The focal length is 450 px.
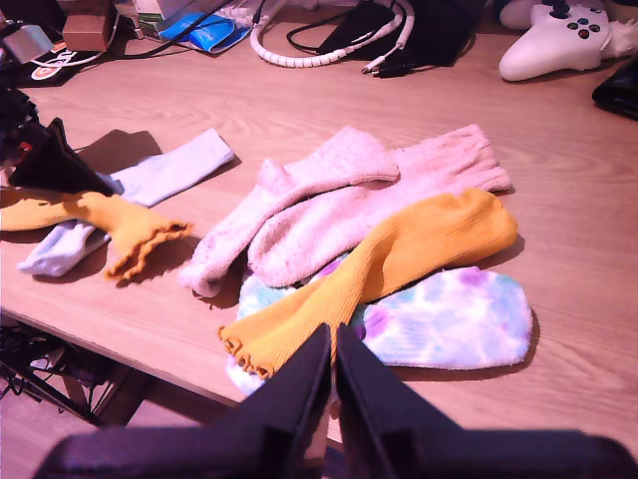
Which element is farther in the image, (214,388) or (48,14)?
(48,14)

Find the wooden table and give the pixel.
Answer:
[300,100]

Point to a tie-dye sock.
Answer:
(449,319)

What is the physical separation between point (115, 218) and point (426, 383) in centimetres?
29.2

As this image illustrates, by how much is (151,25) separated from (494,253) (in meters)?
0.64

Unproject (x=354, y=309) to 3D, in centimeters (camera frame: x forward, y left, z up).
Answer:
(28.6, -1.8, -4.3)

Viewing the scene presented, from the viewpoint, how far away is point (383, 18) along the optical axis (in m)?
0.61

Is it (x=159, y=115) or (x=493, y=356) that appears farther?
(x=159, y=115)

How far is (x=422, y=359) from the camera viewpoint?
26.3cm

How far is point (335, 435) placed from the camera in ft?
0.89

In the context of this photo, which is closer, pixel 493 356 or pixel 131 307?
pixel 493 356

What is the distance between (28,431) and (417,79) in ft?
4.37

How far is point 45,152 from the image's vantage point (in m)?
0.39

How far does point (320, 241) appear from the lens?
1.132 feet

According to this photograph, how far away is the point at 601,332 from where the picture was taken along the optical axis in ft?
0.94

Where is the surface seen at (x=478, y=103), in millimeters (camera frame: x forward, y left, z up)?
(473, -160, 145)

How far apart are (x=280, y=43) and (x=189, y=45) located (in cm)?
14.2

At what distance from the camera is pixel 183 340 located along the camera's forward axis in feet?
1.09

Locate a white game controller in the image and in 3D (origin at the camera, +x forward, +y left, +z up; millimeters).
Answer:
(548, 41), at (459, -226, 203)

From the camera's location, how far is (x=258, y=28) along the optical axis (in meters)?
0.67
